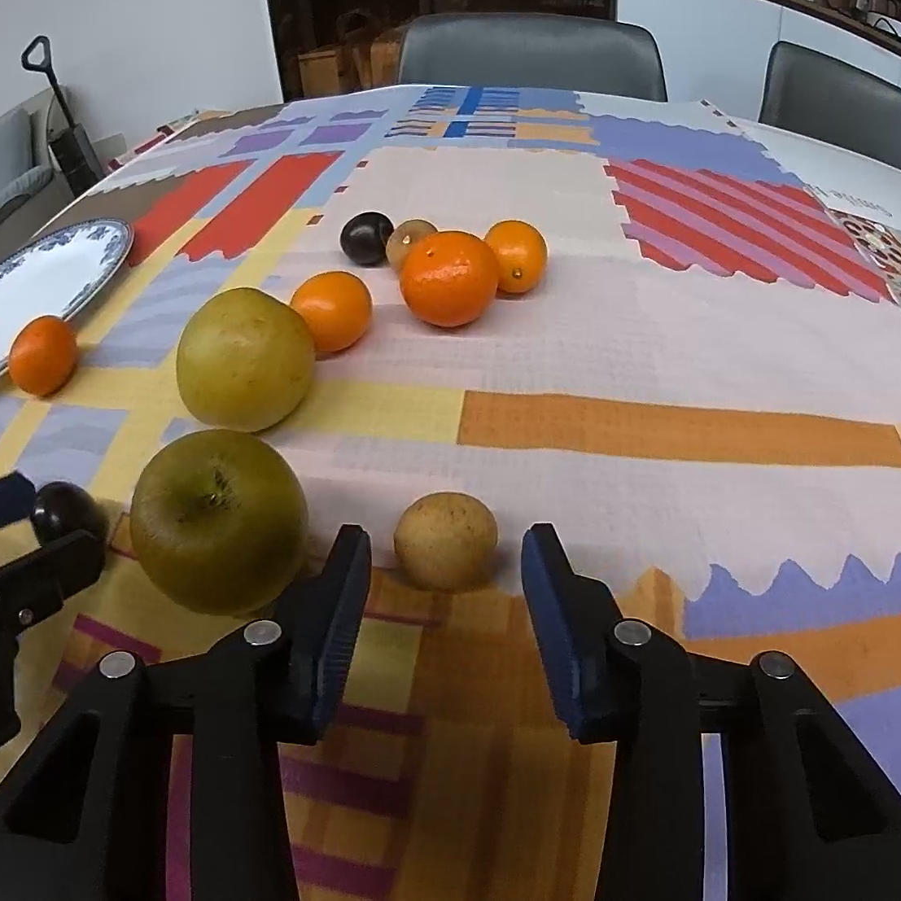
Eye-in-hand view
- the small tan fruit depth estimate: 0.121 metres
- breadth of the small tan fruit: 0.027 metres
